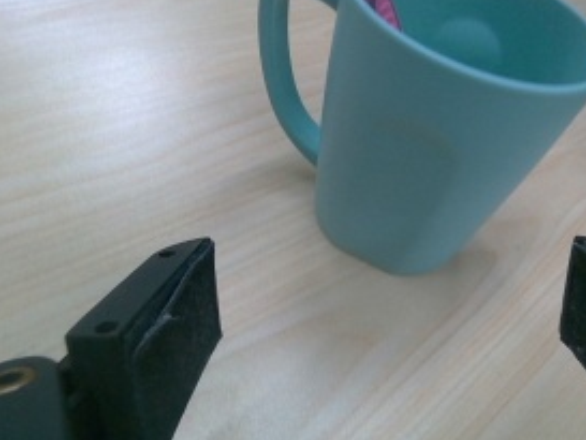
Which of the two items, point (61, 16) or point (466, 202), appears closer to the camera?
point (466, 202)

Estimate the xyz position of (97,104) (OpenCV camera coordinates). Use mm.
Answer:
(-93, -55, 237)

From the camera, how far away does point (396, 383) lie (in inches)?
6.48

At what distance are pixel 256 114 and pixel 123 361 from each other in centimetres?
19.9

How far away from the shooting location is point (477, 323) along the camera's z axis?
18.6cm

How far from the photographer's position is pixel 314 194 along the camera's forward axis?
0.219m

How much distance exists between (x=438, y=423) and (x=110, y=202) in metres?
0.154

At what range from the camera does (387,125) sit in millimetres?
137

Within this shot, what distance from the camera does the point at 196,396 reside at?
154 millimetres

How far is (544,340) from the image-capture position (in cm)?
18.4

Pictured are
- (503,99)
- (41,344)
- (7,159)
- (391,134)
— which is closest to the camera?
(503,99)

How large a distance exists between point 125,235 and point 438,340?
5.12 inches

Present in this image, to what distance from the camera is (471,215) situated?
0.161m

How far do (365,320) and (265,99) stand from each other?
13.9 centimetres

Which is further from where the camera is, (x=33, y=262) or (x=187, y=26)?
(x=187, y=26)

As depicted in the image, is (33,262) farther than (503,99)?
Yes

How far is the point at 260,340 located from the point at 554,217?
0.171 metres

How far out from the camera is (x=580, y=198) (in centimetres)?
24.9

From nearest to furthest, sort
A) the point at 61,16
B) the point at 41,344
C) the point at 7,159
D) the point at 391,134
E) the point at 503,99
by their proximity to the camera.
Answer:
the point at 503,99, the point at 391,134, the point at 41,344, the point at 7,159, the point at 61,16

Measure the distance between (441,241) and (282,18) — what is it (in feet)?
0.335

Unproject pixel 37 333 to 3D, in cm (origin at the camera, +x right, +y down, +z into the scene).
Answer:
(-8.3, 3.7, 16.1)

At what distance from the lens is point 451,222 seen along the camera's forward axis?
16.2 cm

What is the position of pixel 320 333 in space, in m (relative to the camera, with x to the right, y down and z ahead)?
(0.011, 0.043, 0.174)
